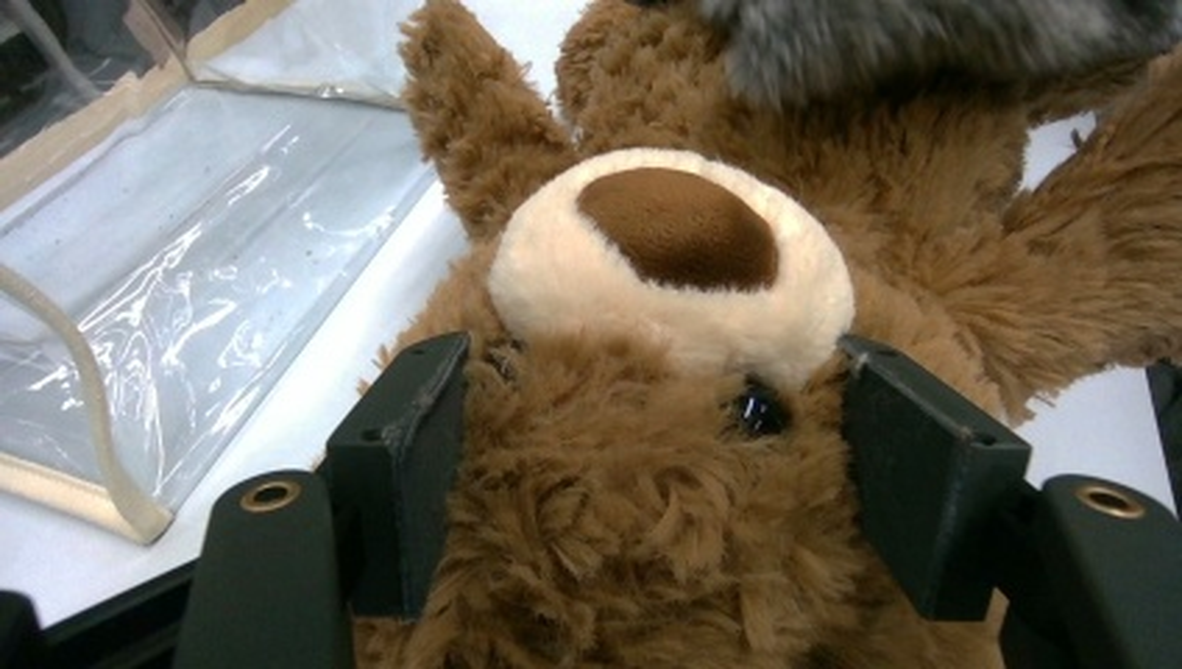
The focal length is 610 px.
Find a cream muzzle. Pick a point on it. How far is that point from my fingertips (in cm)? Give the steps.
Where the fingertips would meet: at (642, 374), depth ≈ 11.4 cm
Cream muzzle: at (572, 291), depth ≈ 9.4 cm
Ahead = object depth - fingertip depth = 9.4 - 11.4 = -2.0 cm
Right of the fingertips ≈ -1.2 cm
Down from the fingertips ≈ -1.4 cm
Distance = √(ahead² + right² + down²) = √((-2.0)² + (-1.2)² + (-1.4)²) = 2.7 cm
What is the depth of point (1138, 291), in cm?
13.6
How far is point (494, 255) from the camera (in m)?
0.110
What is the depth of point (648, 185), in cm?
10.0
